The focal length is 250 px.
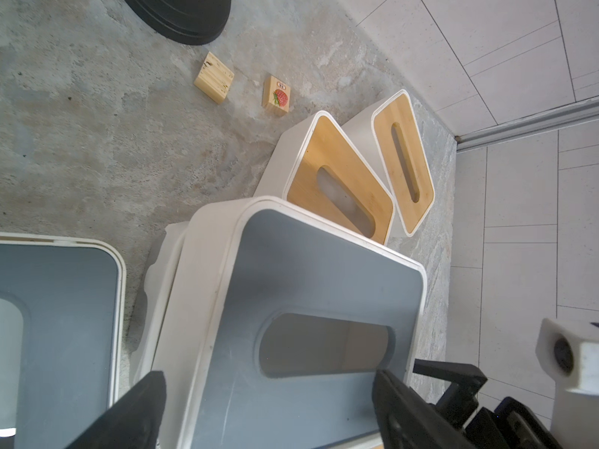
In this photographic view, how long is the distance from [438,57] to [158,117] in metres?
0.52

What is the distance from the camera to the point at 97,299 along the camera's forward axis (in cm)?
13.7

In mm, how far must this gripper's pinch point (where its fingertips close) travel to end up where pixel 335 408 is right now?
73

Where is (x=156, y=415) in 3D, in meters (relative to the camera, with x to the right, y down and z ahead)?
(-0.048, 0.060, 0.077)

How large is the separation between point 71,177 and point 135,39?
0.401ft

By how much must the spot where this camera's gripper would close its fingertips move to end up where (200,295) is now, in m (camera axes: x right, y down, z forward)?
(-0.031, -0.027, 0.007)

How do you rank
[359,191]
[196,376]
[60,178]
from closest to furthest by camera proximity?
1. [196,376]
2. [60,178]
3. [359,191]

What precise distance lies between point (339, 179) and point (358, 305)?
6.45 inches

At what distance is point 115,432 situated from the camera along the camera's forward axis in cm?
5.7

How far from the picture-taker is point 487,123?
681 millimetres

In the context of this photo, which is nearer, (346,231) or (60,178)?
(346,231)

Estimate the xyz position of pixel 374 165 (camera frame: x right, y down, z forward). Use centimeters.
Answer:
(9.8, -7.3, 35.2)

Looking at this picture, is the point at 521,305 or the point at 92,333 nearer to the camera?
the point at 92,333

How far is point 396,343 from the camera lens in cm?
18.3

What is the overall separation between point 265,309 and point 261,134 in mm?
224

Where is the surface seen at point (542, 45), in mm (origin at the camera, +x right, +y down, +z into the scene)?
(396, -276, 478)

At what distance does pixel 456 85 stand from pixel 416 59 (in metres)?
0.12

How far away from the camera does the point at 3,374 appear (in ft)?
0.45

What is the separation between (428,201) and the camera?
1.446 ft

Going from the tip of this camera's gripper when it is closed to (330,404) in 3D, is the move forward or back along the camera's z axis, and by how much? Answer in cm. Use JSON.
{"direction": "forward", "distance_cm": 4.7}

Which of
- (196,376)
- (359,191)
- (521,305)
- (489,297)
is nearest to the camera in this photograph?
(196,376)

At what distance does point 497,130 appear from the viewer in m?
0.68

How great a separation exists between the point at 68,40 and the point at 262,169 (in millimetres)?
184

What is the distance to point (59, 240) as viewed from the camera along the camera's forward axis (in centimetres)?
12.5

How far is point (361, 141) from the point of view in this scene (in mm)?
346

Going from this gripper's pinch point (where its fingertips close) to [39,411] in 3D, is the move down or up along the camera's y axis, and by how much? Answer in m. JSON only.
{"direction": "down", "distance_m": 0.041}

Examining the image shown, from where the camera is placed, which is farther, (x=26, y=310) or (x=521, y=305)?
(x=521, y=305)
